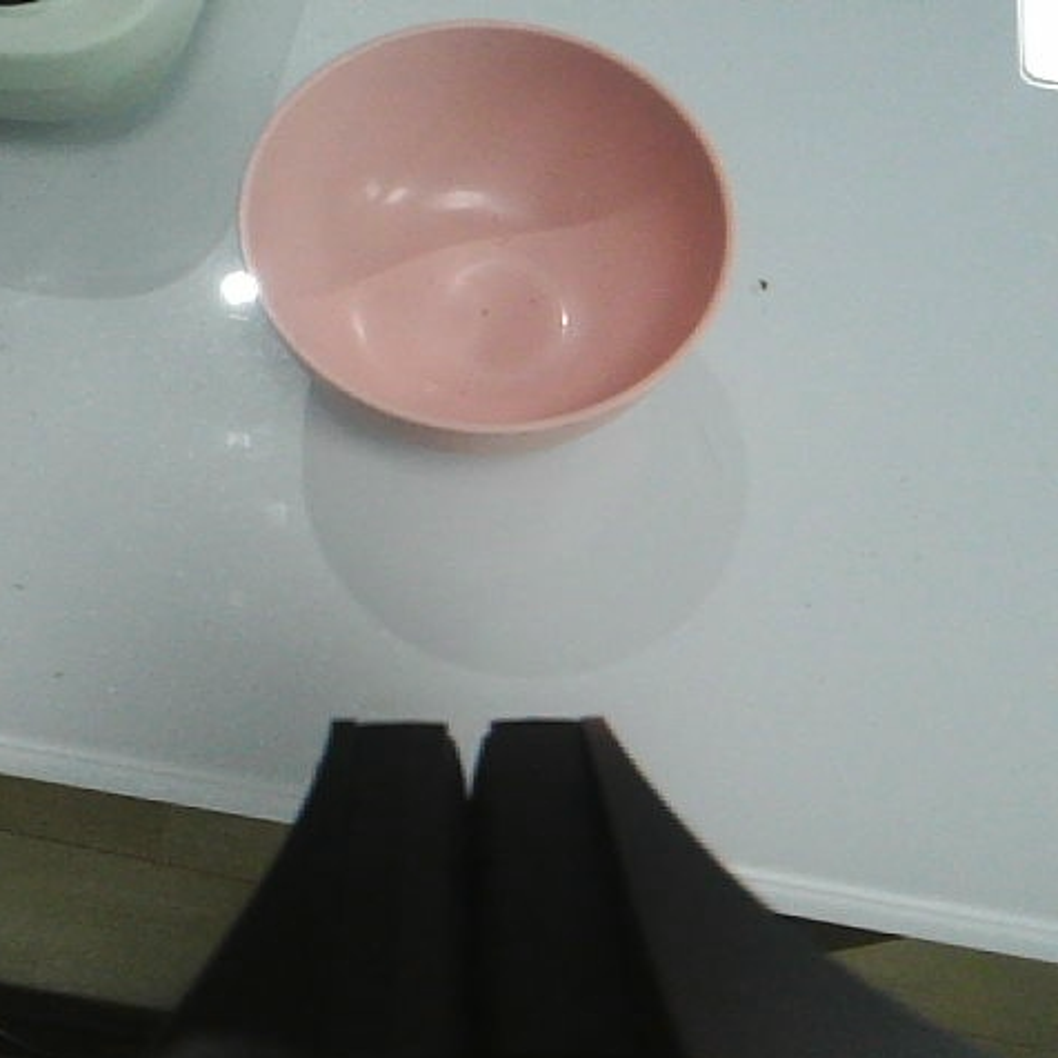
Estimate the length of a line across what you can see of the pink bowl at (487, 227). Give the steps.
Actual span ≈ 13.7 cm
Edge pixels: (241, 227), (727, 227)
Apparent span = 727 - 241 = 486 px
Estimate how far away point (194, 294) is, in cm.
35.5
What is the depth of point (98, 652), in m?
0.31
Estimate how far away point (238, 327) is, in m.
0.35
